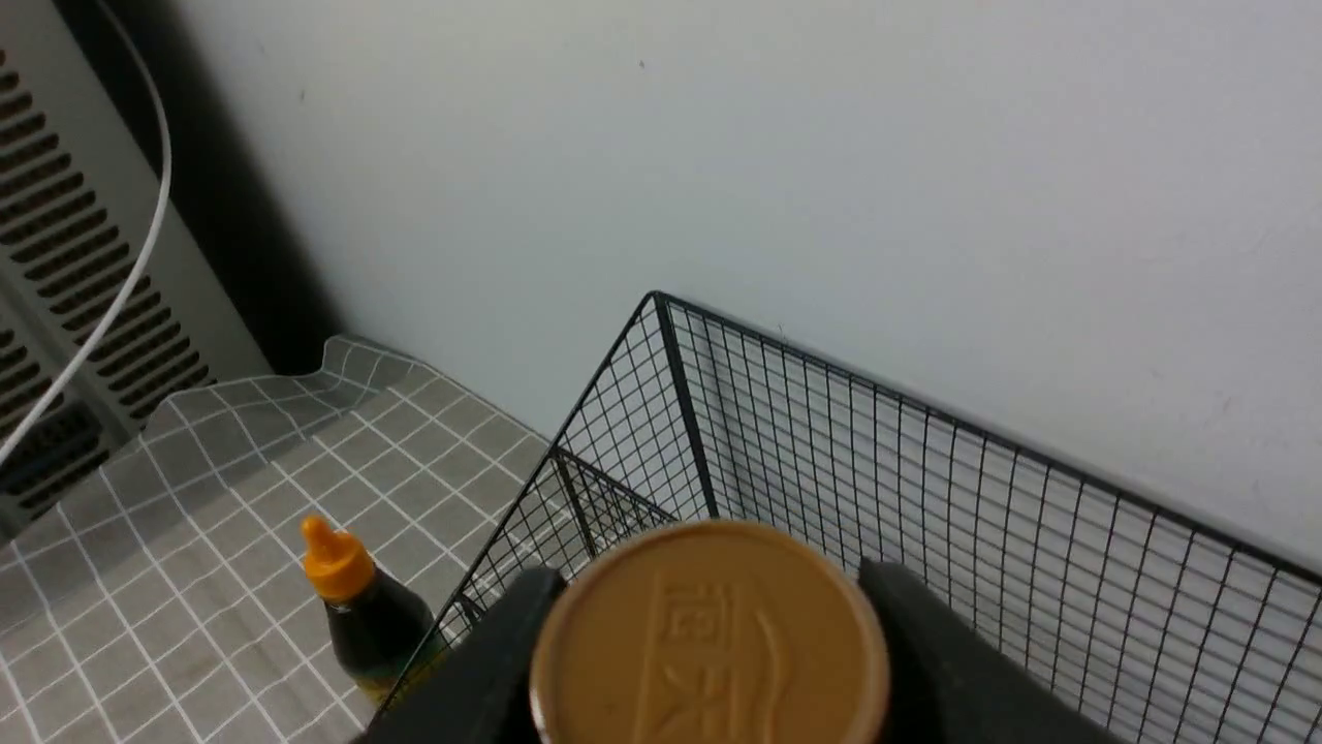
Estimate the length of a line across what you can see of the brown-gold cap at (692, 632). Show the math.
Physical span ≈ 3.2 cm
Edge pixels: (541, 632), (881, 632)
Apparent span = 881 - 541 = 340 px
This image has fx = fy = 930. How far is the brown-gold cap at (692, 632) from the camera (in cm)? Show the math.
Depth = focal length * physical span / apparent span = 930 * 3.2 / 340 = 8.8 cm
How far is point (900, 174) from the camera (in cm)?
34.1
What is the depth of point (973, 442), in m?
0.411
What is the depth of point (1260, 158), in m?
0.257
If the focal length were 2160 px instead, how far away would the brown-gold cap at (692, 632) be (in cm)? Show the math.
Depth = focal length * physical span / apparent span = 2160 * 3.2 / 340 = 20.3 cm
